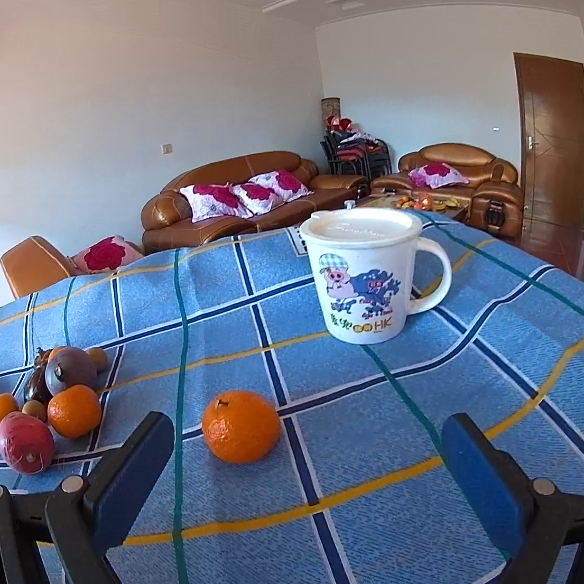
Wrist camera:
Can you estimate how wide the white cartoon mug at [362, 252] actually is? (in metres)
0.110
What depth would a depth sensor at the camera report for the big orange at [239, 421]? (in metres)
0.171
